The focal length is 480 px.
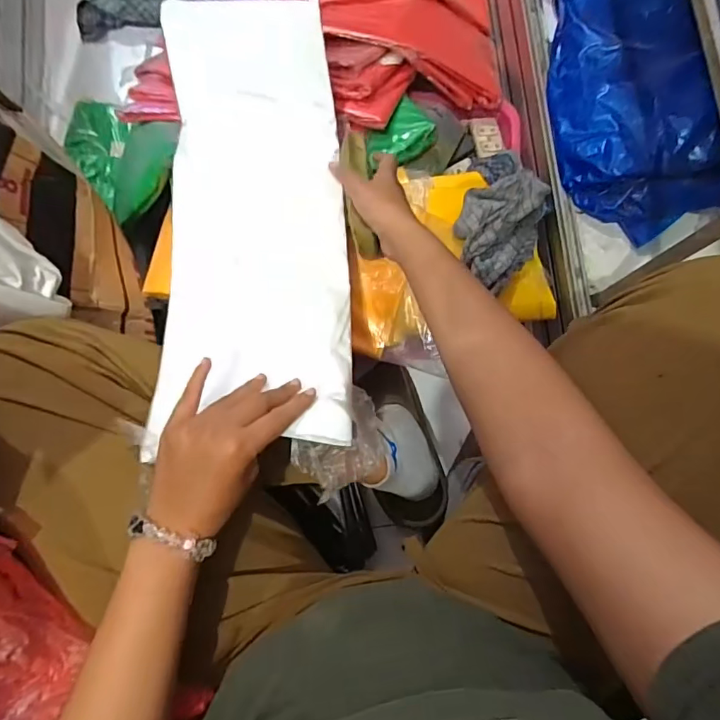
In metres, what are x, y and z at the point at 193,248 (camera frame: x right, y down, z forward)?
(-0.163, -0.110, 0.493)

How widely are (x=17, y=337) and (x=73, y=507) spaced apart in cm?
14.1

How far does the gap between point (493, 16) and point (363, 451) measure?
726mm

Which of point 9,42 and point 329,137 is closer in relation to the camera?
point 329,137

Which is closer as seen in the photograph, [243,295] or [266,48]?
[243,295]

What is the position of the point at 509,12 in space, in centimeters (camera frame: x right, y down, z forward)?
(21.9, -50.6, 69.2)

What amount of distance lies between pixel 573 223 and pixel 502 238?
0.099 meters

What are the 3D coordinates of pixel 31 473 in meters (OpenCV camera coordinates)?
(-0.240, 0.084, 0.375)

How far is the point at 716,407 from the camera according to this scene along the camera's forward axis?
0.277m

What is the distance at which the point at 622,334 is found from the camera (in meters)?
0.312

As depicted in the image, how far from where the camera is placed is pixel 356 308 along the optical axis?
1.804 feet

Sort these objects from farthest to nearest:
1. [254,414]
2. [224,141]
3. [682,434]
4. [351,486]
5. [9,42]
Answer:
[9,42] → [351,486] → [224,141] → [254,414] → [682,434]

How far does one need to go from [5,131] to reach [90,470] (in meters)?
0.300

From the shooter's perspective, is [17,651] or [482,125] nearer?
[17,651]

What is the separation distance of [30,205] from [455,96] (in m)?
0.517

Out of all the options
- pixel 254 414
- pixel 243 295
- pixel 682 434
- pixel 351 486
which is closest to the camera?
pixel 682 434

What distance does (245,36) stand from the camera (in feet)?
1.754

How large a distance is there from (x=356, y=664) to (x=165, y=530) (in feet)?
0.493

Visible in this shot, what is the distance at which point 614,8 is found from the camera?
1.886 feet

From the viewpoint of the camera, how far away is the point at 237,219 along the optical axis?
0.510m

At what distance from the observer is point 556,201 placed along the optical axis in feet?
1.929

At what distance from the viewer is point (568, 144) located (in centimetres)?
56.8

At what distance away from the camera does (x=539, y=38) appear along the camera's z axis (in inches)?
24.31
